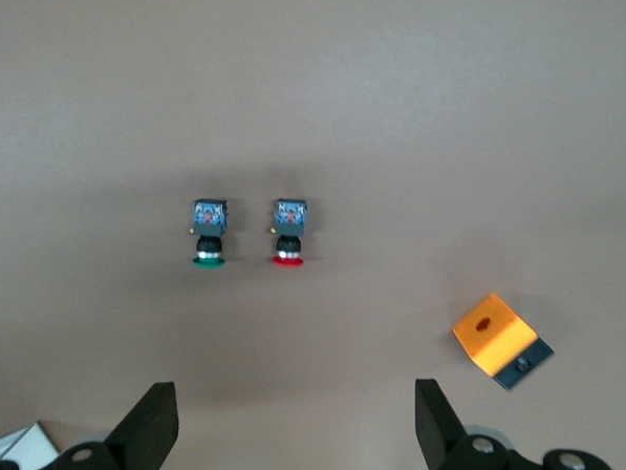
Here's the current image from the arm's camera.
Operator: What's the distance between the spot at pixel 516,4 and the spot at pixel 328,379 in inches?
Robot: 19.7
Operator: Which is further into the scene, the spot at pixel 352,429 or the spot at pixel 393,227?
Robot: spot at pixel 352,429
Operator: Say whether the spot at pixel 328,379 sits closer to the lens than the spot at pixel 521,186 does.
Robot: nope
